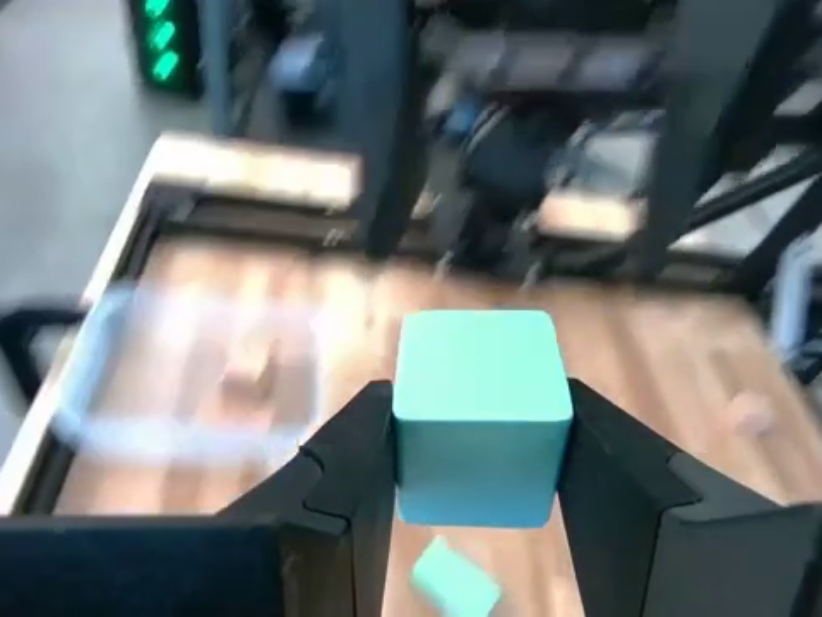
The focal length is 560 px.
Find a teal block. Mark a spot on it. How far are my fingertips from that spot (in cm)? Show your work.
Where the fingertips would meet: pixel (475, 410), depth ≈ 11.0 cm
Teal block: pixel (483, 412), depth ≈ 9.1 cm
Ahead = object depth − fingertip depth = 9.1 − 11.0 = -1.9 cm
Right of the fingertips ≈ 0.0 cm
Down from the fingertips ≈ -0.3 cm
Distance = √(ahead² + right² + down²) = √((-1.9)² + 0.0² + (-0.3)²) = 1.9 cm
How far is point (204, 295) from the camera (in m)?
0.55
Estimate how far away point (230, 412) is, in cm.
46.5
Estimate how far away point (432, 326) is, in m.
0.11
